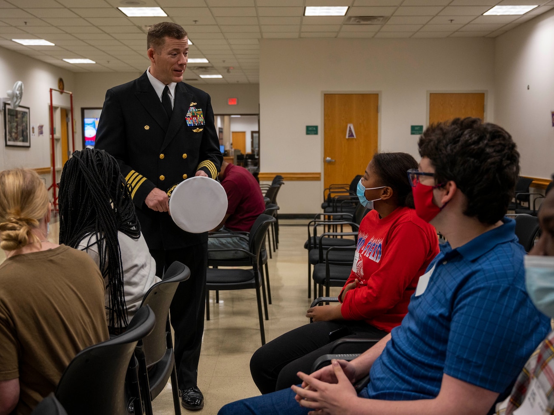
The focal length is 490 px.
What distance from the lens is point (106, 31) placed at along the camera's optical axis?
7828 millimetres

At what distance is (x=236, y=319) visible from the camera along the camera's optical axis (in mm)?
3563

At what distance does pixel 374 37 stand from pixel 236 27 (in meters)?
2.33

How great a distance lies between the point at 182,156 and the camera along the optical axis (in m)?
2.24

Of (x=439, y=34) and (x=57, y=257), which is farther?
(x=439, y=34)

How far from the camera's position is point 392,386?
1.15m

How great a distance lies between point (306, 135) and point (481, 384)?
7.64 metres

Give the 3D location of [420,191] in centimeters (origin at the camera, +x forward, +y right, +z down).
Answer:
(118, 35, -4)

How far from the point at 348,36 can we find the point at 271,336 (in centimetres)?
614

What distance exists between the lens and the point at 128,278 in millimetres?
1573

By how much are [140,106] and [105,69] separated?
10527 millimetres

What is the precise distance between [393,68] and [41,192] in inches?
308

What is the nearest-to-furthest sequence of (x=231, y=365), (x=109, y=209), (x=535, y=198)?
(x=109, y=209) < (x=231, y=365) < (x=535, y=198)

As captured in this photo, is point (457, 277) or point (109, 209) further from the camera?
point (109, 209)

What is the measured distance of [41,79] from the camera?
10707mm

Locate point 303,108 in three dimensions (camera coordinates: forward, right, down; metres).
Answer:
(8.38, 0.46, -1.69)

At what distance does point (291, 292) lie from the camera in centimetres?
420

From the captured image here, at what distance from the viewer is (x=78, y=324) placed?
3.90 ft

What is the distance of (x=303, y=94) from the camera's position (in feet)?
27.4

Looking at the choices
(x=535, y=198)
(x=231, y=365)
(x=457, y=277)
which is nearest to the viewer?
(x=457, y=277)

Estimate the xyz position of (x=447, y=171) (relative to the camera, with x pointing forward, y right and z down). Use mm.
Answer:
(1090, 381, -81)

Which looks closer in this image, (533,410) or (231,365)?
(533,410)

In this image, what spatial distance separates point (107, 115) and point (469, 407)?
1.82 meters
